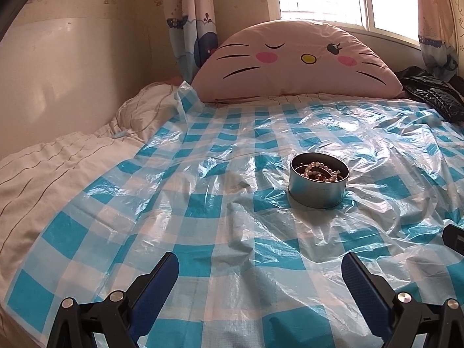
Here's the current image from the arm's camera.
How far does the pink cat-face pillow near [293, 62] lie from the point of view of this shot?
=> Looks like 77.8 centimeters.
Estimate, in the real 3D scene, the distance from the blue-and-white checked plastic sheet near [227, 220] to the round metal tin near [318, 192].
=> Best guess: 13.9 centimeters.
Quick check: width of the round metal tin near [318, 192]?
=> I'd put it at 9.0 centimeters.
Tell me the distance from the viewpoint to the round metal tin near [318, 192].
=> 29.2 centimeters.
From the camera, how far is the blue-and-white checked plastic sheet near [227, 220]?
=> Looks like 29.3 centimeters.
